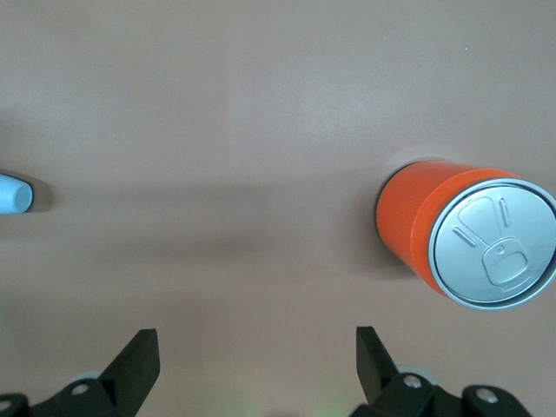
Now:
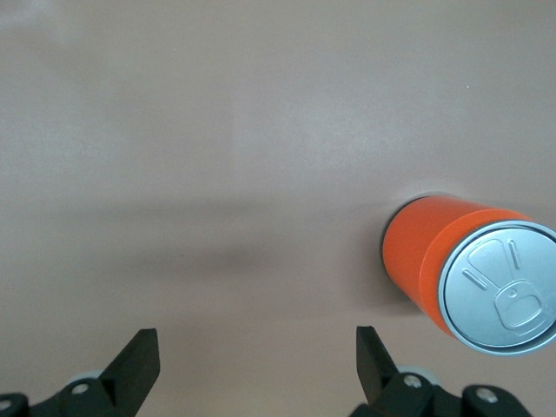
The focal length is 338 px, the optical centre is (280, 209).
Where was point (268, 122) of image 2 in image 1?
[263, 84]
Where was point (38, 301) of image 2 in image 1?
[37, 266]
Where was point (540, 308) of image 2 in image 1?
[526, 265]
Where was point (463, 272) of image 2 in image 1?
[453, 229]
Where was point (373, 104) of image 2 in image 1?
[369, 67]
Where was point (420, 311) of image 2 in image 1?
[411, 272]
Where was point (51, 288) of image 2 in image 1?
[49, 253]
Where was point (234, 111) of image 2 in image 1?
[228, 73]
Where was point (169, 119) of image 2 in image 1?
[163, 81]
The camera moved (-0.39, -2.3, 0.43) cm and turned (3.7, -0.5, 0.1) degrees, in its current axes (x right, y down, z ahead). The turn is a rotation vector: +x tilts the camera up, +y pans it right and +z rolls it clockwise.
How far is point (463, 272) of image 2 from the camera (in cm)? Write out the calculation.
In image 1: (453, 229)
Lens distortion: small
With the camera's turn undone = (453, 229) rotated by (-3.7, 0.5, -0.1) degrees = (458, 251)
Parallax in y = 251 − 272 = -21 px
Pixels from centre = 251 − 209 = 42 px
Depth = (focal length × move down − pixels from centre × move ahead) ÷ parallax = (338 × (-2.3) − 42 × 0.43) ÷ (-21) = (-777.4 − 18.06) ÷ (-21) = -795.46 ÷ (-21) = 37.9 cm
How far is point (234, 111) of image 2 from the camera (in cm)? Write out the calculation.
In image 1: (228, 73)
Lens distortion: small
With the camera's turn undone = (228, 73) rotated by (-3.7, 0.5, -0.1) degrees = (232, 98)
Parallax in y = 98 − 111 = -13 px
Pixels from centre = 98 − 209 = -111 px
Depth = (focal length × move down − pixels from centre × move ahead) ÷ parallax = (338 × (-2.3) − (-111) × 0.43) ÷ (-13) = (-777.4 − (-47.73)) ÷ (-13) = -729.67 ÷ (-13) = 56.1 cm
